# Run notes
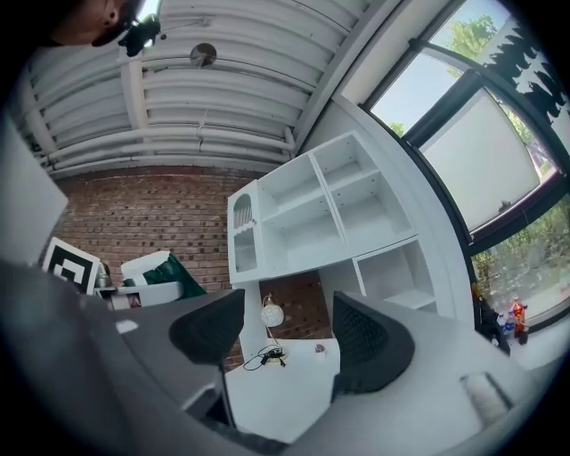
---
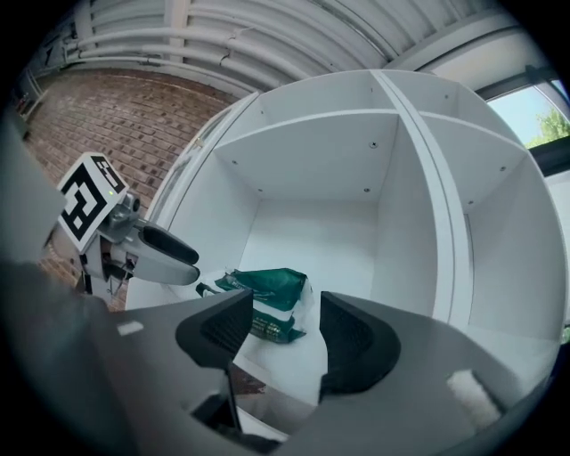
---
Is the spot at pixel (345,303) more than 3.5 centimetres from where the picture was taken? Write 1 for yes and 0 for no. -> 1
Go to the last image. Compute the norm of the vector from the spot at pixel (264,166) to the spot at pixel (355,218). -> approximately 26.5 centimetres
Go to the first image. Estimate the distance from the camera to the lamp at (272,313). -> approximately 66.0 centimetres
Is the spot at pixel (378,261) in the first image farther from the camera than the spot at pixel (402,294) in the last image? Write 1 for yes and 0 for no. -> 1
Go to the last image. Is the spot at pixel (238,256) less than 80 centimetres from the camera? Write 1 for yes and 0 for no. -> 1
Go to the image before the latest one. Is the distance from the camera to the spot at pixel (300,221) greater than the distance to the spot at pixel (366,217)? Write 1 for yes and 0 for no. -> 1
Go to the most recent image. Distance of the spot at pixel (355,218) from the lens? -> approximately 32.3 centimetres
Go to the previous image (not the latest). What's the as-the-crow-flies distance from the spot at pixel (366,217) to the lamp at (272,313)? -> approximately 75.4 centimetres
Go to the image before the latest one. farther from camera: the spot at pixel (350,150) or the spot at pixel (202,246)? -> the spot at pixel (202,246)
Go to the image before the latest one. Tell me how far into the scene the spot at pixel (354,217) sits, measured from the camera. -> approximately 73.4 centimetres
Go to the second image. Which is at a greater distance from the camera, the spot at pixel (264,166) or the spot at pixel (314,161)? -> the spot at pixel (264,166)
